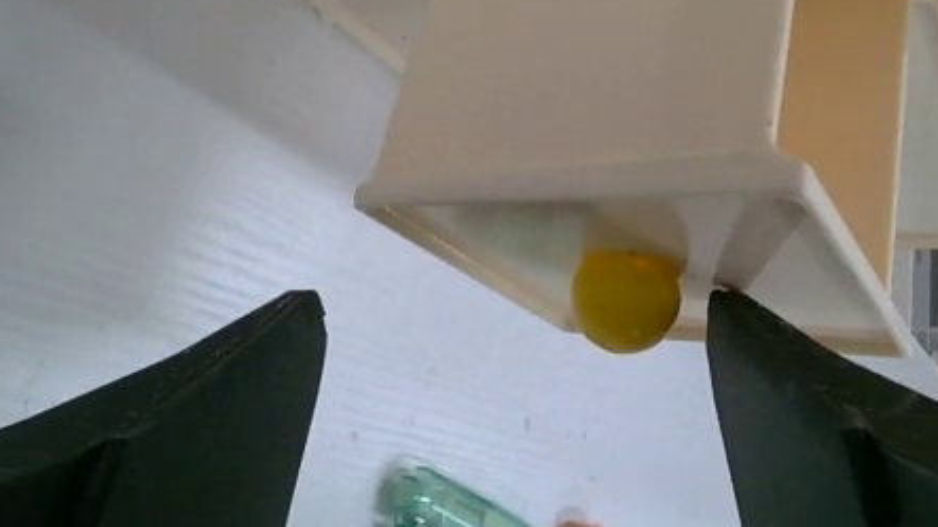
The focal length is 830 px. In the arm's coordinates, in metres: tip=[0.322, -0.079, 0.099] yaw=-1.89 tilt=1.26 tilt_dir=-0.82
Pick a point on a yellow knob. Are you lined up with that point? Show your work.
Yellow knob: pixel (627, 291)
Spot straight below the gripper: (509, 307)
Gap right in the picture ≈ 0.000 m
Gap up in the picture ≈ 0.002 m
Picture right, in the arm's axes = (cos(yaw), sin(yaw)) = (cos(-1.89), sin(-1.89)) = (-0.314, -0.949)
Picture up, in the arm's axes = (-sin(yaw), cos(yaw)) = (0.949, -0.314)
Move = gap right × picture right + gap up × picture up = 0.000 × (-0.314, -0.949) + 0.002 × (0.949, -0.314) = (0.002, -0.001) m
New position = tip + move = (0.322, -0.079) + (0.002, -0.001) = (0.324, -0.080) m
Distance to move = √(0.002² + (-0.001)²) = 0.002 m
Lined up (within 0.02 m)? 0.002 < 0.02, so yes
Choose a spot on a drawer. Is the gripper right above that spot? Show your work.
Drawer: pixel (655, 66)
Spot straight below the gripper: (509, 307)
Gap right in the picture ≈ -0.019 m, ignoring height (the point only appears right of the landing spot because of the viewpoint)
Gap up in the picture ≈ 0.033 m
Picture right, in the arm's axes = (cos(yaw), sin(yaw)) = (cos(-1.89), sin(-1.89)) = (-0.314, -0.949)
Picture up, in the arm's axes = (-sin(yaw), cos(yaw)) = (0.949, -0.314)
Move = gap right × picture right + gap up × picture up = -0.019 × (-0.314, -0.949) + 0.033 × (0.949, -0.314) = (0.037, 0.008) m
New position = tip + move = (0.322, -0.079) + (0.037, 0.008) = (0.359, -0.071) m
Distance to move = √(0.037² + 0.008²) = 0.038 m
Lined up (within 0.02 m)? 0.038 ≥ 0.02, so no
